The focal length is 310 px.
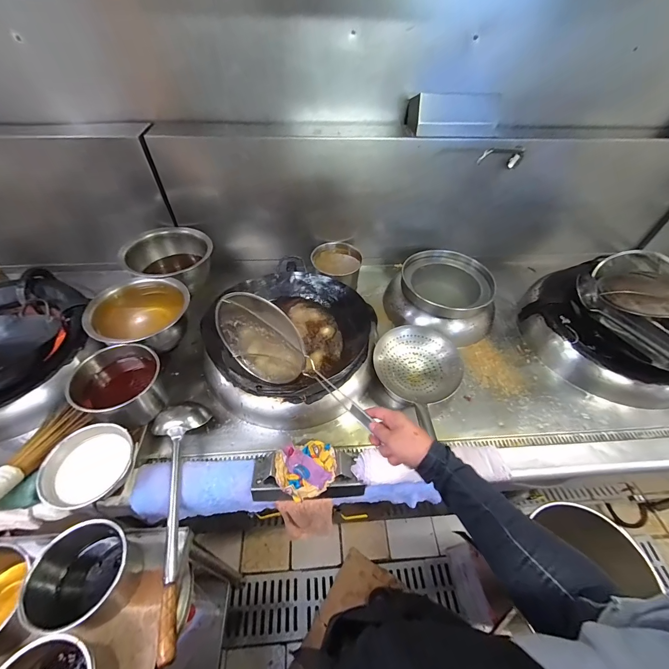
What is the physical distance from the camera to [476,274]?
1.146m

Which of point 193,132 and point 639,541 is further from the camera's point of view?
point 639,541

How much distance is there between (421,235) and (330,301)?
0.661 metres

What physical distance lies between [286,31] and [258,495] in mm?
1265

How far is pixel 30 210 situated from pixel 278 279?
972 millimetres

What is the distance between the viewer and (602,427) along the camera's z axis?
878 millimetres

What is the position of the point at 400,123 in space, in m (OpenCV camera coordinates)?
(0.229, -0.734, 1.078)

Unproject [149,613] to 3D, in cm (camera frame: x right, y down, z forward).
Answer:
(-34.5, 52.1, 58.0)

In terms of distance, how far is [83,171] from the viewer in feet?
3.503

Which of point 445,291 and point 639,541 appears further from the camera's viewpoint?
point 639,541

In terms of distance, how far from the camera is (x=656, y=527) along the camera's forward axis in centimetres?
135.1

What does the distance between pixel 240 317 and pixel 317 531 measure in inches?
25.66

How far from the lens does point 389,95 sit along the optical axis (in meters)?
1.035

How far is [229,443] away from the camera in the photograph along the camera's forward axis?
83.5 centimetres

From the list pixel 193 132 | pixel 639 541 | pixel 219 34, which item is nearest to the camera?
pixel 219 34

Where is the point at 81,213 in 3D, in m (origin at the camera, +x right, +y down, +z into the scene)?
(-0.956, -0.456, 1.172)

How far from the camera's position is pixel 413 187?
1290mm

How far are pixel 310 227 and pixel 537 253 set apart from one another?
41.86 inches

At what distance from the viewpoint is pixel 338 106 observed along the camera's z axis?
1052 mm

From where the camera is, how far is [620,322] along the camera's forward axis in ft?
3.155

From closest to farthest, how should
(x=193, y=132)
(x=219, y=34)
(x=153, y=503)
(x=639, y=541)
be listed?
1. (x=153, y=503)
2. (x=219, y=34)
3. (x=193, y=132)
4. (x=639, y=541)

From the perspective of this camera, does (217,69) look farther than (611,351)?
Yes

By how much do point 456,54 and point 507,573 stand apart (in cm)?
134.0
